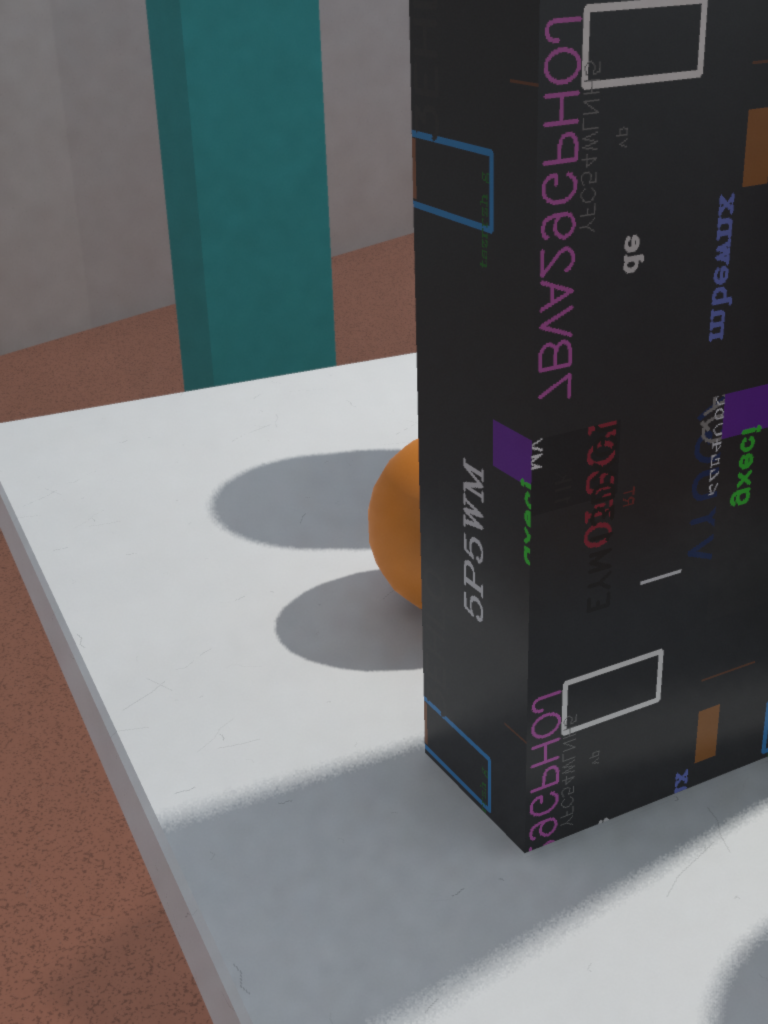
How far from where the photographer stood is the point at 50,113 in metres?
3.750

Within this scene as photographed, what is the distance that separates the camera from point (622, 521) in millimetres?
313

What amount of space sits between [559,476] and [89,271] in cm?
387.9

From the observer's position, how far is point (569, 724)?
0.329 m

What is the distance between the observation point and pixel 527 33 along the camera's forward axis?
0.258m

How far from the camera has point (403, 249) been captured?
485.9cm

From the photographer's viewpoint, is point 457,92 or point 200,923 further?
point 200,923

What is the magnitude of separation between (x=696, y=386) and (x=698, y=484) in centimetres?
2.6

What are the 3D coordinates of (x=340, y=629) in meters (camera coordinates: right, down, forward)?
(-0.015, 0.040, 0.448)

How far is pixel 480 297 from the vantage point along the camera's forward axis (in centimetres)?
29.6

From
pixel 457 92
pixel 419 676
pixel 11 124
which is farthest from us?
pixel 11 124

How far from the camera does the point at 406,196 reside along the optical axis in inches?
197.42

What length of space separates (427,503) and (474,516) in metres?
0.024

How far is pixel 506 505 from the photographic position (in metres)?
0.307

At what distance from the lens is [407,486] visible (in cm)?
42.5

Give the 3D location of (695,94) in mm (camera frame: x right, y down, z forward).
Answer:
(66, -88, 278)

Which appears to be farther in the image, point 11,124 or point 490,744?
point 11,124

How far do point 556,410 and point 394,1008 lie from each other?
138 mm

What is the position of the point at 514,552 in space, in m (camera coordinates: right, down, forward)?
(0.031, 0.010, 0.308)

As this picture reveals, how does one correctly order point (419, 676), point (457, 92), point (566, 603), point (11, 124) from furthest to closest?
1. point (11, 124)
2. point (419, 676)
3. point (566, 603)
4. point (457, 92)

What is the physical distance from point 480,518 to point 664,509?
0.045 meters

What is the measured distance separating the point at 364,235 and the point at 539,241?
185.88 inches
